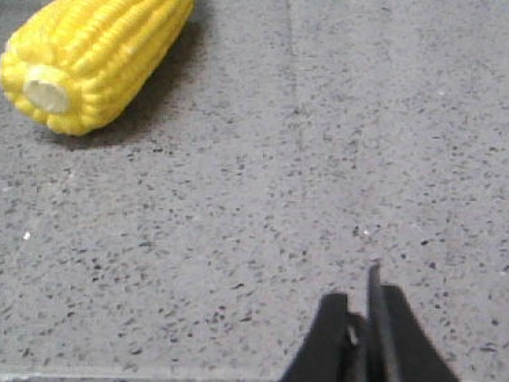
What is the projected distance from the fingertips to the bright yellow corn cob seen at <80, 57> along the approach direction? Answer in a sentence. Along the gripper's pointing direction, the bright yellow corn cob seen at <80, 57> lies ahead of the fingertips by 157 mm.
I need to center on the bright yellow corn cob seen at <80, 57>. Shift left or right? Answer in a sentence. Aligning the TCP with the bright yellow corn cob seen at <80, 57> requires a shift to the left.
